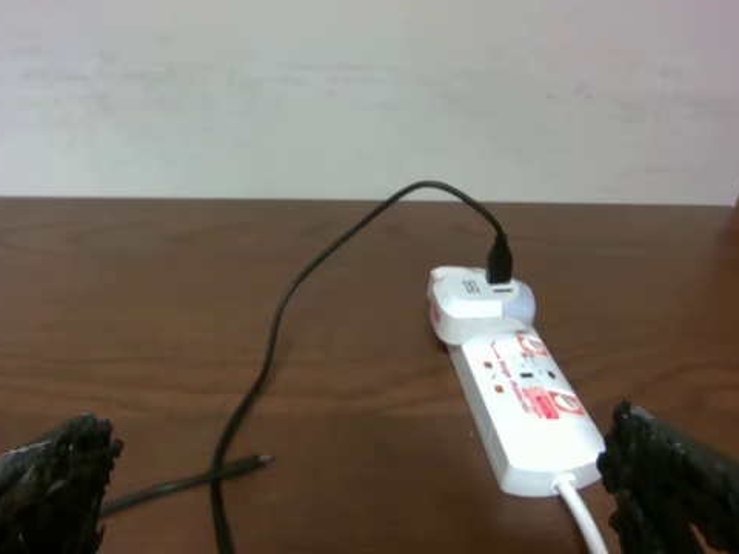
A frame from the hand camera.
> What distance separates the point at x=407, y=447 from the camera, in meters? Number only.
0.302
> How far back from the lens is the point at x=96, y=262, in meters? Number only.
0.459
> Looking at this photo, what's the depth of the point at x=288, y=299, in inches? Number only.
16.6
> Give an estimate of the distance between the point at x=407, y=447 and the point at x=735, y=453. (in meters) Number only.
0.202
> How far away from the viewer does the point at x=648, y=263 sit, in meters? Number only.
0.520
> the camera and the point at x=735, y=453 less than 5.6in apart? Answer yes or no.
No.
